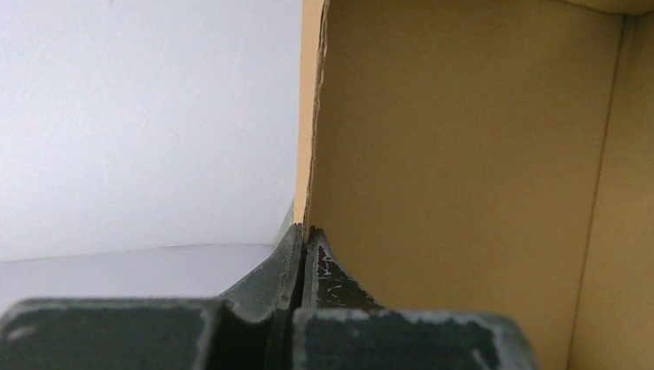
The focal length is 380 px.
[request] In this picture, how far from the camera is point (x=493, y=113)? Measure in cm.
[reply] About 21.6 cm.
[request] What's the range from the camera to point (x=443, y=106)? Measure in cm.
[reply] Roughly 21.1 cm from the viewpoint.
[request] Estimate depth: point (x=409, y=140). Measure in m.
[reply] Its depth is about 0.212 m.
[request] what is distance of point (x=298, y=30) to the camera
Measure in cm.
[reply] It's 44.5 cm away.
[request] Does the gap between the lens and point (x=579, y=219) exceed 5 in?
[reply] yep
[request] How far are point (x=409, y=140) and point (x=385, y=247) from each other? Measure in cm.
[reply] It's about 6.3 cm.
